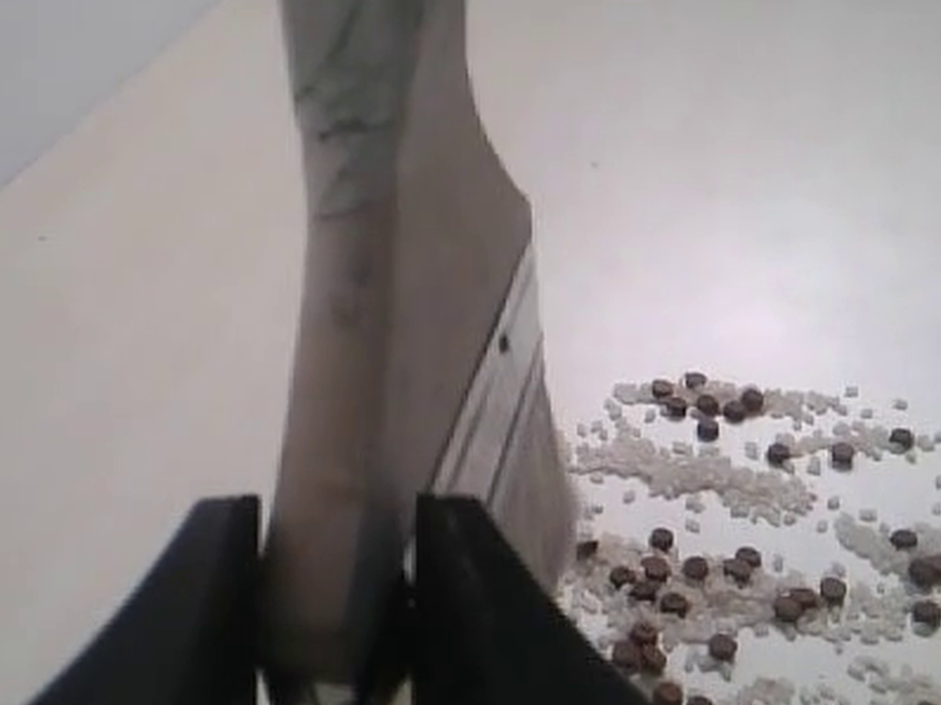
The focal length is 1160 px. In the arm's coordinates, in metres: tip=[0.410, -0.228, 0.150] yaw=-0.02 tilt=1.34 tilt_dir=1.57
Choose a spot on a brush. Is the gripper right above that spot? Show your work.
Brush: pixel (377, 230)
Going straight down, the gripper lands at: (351, 581)
Gap right in the picture ≈ 0.005 m
Gap up in the picture ≈ 0.017 m
Picture right, in the arm's axes = (cos(yaw), sin(yaw)) = (cos(-0.02), sin(-0.02)) = (1.000, -0.020)
Picture up, in the arm's axes = (-sin(yaw), cos(yaw)) = (0.020, 1.000)
Move = gap right × picture right + gap up × picture up = 0.005 × (1.000, -0.020) + 0.017 × (0.020, 1.000) = (0.005, 0.017) m
Target = tip + move = (0.410, -0.228) + (0.005, 0.017) = (0.415, -0.211) m
Length of the move = √(0.005² + 0.017²) = 0.018 m
Lined up (within 0.02 m)? 0.018 < 0.02, so yes
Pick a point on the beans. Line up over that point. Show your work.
Beans: pixel (790, 594)
Going straight down, the gripper lands at: (351, 581)
Gap right in the picture ≈ 0.121 m
Gap up in the picture ≈ 0.152 m
Picture right, in the arm's axes = (cos(yaw), sin(yaw)) = (cos(-0.02), sin(-0.02)) = (1.000, -0.020)
Picture up, in the arm's axes = (-sin(yaw), cos(yaw)) = (0.020, 1.000)
Move = gap right × picture right + gap up × picture up = 0.121 × (1.000, -0.020) + 0.152 × (0.020, 1.000) = (0.124, 0.150) m
Target = tip + move = (0.410, -0.228) + (0.124, 0.150) = (0.534, -0.078) m
Length of the move = √(0.124² + 0.150²) = 0.195 m
Lined up to begin with (within 0.02 m)? 0.195 ≥ 0.02, so no
